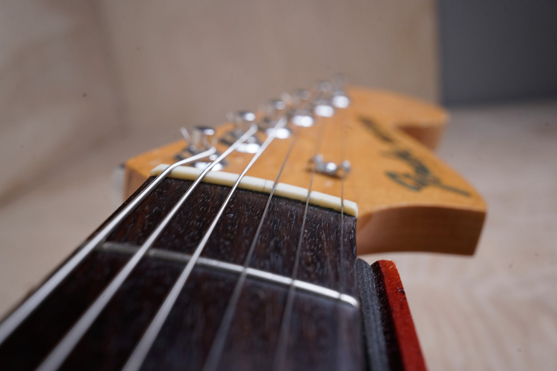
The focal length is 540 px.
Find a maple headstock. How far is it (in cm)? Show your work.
Pixel: (374, 173)
Edge pixels: (129, 160), (483, 201)
Span in pixels = √((483 − 129)² + (201 − 160)²) = 356 px
Physical span ≈ 8.6 cm
Distance = focal length × physical span ÷ span in pixels = 540 × 8.6 ÷ 356 = 13.0 cm
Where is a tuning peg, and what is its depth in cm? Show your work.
Pixel: (200, 146)
Edge pixels: (182, 127), (218, 169)
Span in pixels = √((218 − 182)² + (169 − 127)²) = 55 px
Physical span ≈ 1.2 cm
Distance = focal length × physical span ÷ span in pixels = 540 × 1.2 ÷ 55 = 11.8 cm
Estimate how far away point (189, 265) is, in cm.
7.4
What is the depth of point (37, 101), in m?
0.092
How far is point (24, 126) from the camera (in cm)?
9.0
